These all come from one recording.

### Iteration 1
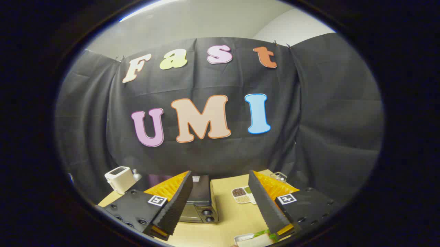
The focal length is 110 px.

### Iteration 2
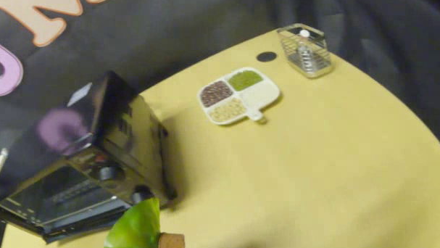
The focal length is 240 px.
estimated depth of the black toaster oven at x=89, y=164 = 25 cm.
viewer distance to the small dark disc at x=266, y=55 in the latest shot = 64 cm.
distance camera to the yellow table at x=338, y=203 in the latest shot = 29 cm.
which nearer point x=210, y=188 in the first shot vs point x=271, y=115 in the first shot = Point x=210, y=188 in the first shot.
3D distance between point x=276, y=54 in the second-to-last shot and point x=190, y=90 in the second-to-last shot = 83 cm.
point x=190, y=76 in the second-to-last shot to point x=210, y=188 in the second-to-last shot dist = 76 cm.
